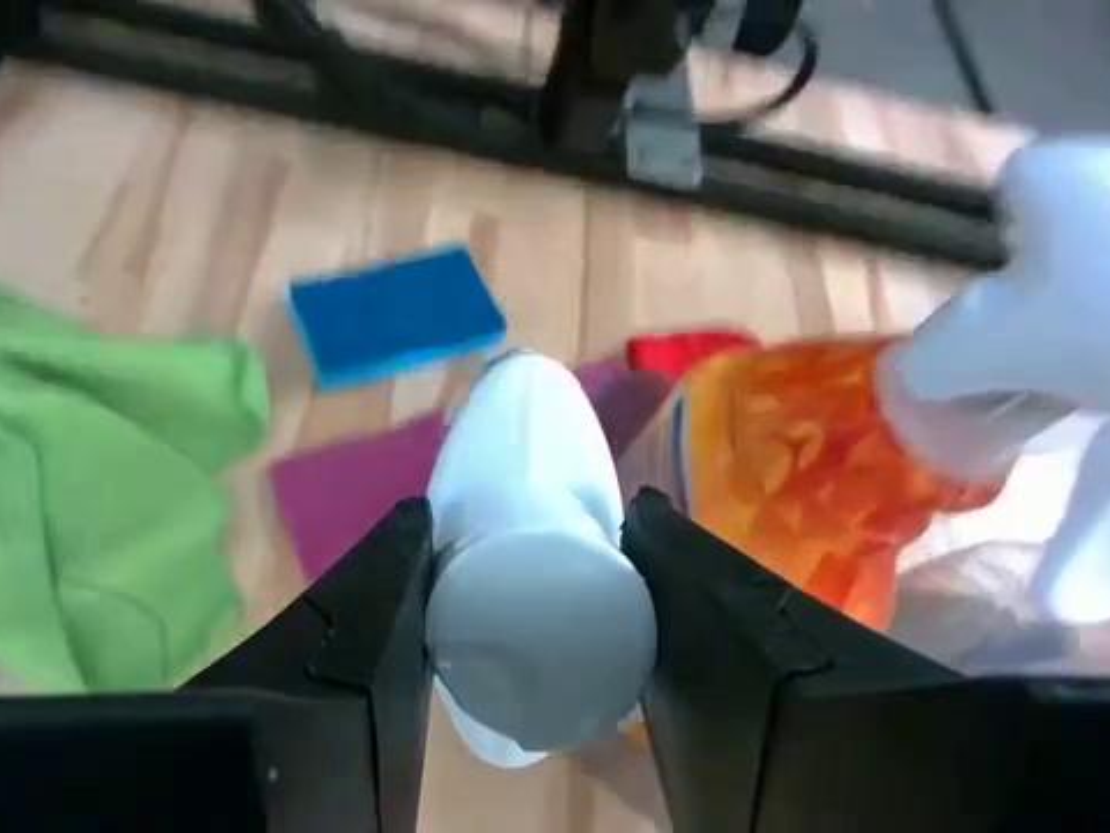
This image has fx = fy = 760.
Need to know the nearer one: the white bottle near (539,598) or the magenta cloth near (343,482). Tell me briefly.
The white bottle is the nearer one.

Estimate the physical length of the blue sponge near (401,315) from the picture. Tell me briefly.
Looks like 4.1 inches.

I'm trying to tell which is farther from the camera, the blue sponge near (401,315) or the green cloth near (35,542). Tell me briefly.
The blue sponge is further.

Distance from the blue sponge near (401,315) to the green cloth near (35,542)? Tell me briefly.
Around 7.9 inches, point to point.

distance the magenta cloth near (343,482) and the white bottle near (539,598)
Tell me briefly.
It comes to 11.2 inches.

